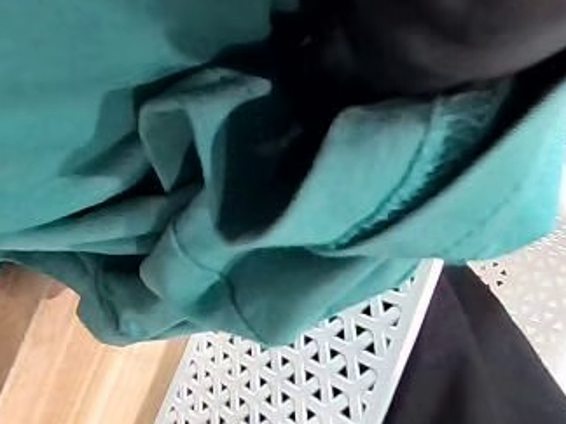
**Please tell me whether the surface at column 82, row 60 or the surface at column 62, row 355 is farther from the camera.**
surface at column 62, row 355

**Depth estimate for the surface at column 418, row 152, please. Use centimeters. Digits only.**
6.5

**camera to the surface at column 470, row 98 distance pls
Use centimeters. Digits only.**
6.2

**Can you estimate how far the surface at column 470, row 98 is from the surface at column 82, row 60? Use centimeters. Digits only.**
5.1

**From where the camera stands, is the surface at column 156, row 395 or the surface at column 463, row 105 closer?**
surface at column 463, row 105

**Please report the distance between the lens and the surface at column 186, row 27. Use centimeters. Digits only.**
7.1

